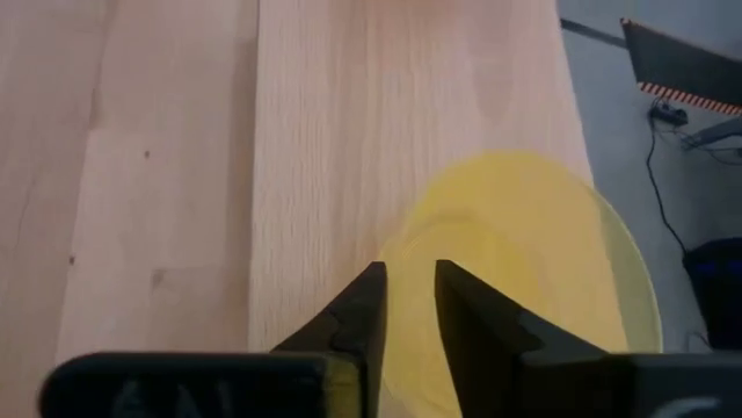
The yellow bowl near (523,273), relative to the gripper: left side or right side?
right
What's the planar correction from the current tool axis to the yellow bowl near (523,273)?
right: 58 millimeters / down: 30 millimeters
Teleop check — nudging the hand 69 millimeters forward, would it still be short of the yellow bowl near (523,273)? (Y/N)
N
